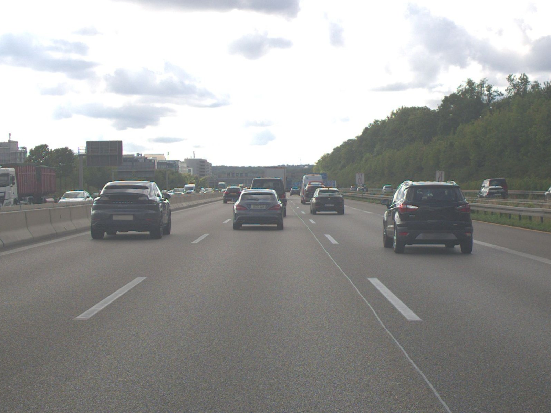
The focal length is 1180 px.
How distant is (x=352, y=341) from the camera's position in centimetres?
1156

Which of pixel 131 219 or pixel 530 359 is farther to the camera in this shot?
pixel 131 219

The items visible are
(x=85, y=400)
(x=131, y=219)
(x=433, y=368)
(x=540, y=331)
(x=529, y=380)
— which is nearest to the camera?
(x=85, y=400)

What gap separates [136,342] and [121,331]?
3.05 feet

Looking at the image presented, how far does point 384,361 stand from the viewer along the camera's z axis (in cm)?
1027

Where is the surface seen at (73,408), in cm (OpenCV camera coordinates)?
(-138, 137, 810)

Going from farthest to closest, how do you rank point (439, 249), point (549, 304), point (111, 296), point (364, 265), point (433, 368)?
point (439, 249) → point (364, 265) → point (111, 296) → point (549, 304) → point (433, 368)

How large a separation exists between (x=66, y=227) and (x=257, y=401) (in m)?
28.5

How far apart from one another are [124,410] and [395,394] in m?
2.01

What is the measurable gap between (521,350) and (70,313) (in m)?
5.71

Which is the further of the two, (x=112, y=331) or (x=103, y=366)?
(x=112, y=331)

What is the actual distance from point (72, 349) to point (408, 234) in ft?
54.0

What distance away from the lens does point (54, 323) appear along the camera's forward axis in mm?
13106

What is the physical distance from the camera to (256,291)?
16772 mm

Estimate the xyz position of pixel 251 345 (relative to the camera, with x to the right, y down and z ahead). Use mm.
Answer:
(-224, 1316, 11266)

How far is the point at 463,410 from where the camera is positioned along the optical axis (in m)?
8.13

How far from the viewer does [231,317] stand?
13.7m

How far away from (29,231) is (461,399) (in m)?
24.3

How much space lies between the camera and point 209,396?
861 cm

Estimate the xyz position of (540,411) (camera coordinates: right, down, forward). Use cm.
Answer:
(179, 138, 796)

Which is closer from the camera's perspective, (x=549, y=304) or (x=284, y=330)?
(x=284, y=330)

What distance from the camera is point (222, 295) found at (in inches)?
637

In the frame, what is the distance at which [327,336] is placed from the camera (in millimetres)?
11879
